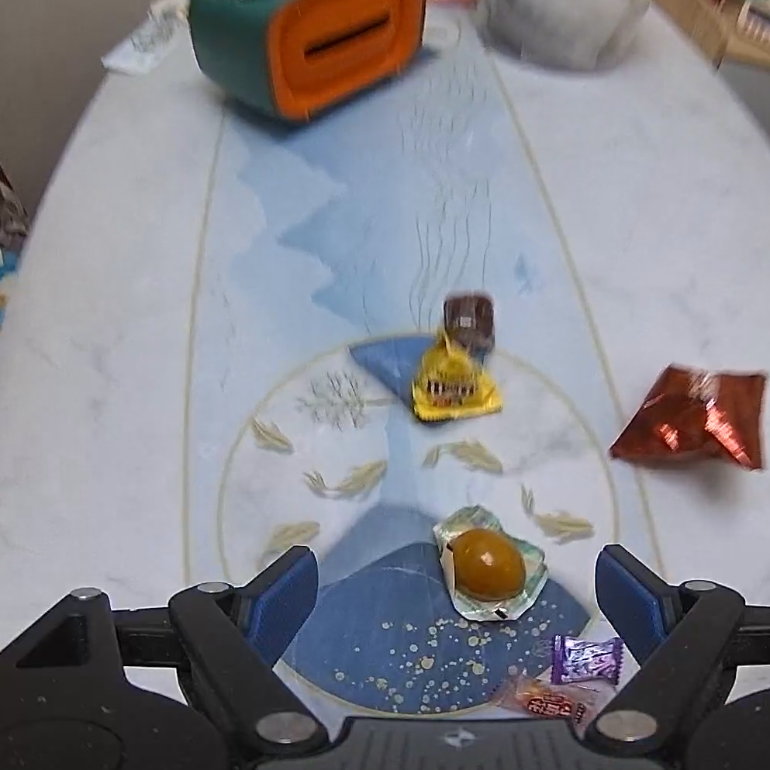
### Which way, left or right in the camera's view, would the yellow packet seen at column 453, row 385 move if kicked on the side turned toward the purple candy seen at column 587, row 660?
Left

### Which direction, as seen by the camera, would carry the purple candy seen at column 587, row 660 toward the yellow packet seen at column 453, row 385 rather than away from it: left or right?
Left

